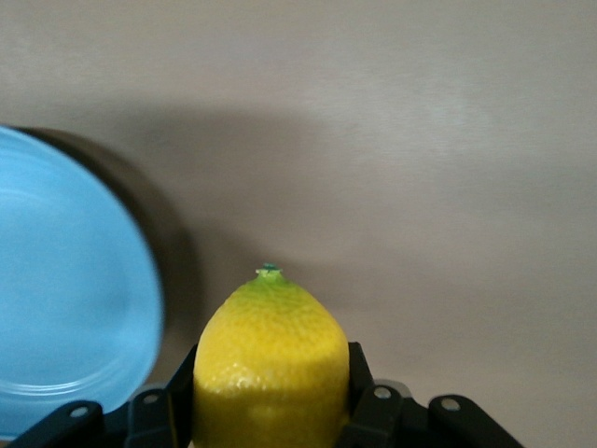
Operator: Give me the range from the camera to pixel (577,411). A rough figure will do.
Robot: Close to 255 millimeters.
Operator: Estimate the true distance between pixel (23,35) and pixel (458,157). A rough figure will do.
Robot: Straight line: 250 millimeters.
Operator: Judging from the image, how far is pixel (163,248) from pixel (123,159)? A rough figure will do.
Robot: Somewhere around 58 millimeters.
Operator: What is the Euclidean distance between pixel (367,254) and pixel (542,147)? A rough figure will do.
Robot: I get 119 millimeters.
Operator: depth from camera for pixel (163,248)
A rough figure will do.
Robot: The depth is 224 millimeters.
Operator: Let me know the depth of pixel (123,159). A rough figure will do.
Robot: Pixel (123,159) sits about 210 millimeters away.
